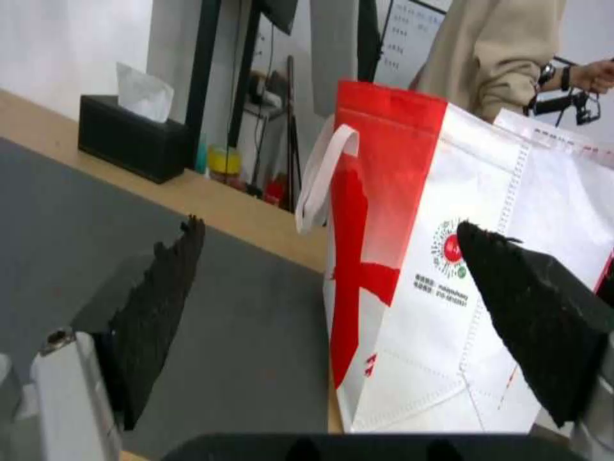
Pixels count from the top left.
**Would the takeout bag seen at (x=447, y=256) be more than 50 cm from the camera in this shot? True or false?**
False.

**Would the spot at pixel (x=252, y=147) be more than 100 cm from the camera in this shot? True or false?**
True.

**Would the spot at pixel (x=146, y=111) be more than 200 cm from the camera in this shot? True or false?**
False.

